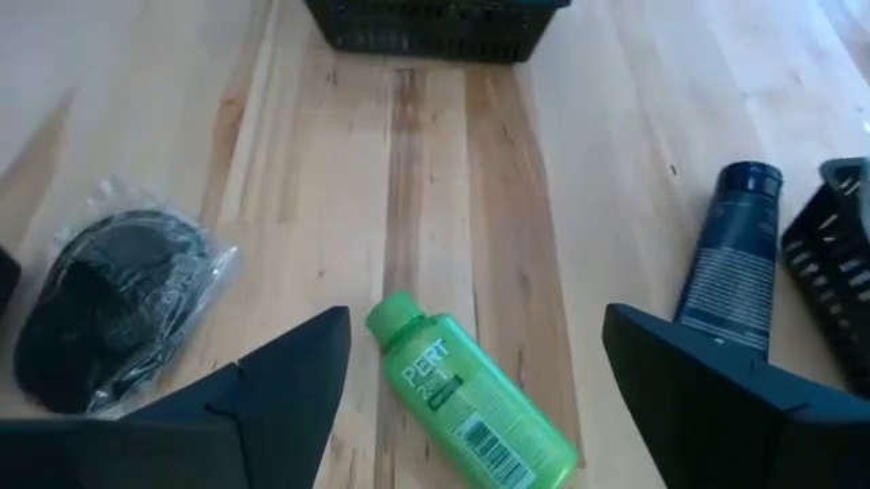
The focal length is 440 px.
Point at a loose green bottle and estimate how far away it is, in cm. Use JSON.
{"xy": [468, 398], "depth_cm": 16.6}
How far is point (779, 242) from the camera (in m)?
0.230
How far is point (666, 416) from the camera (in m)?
0.083
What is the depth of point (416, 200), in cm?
23.5
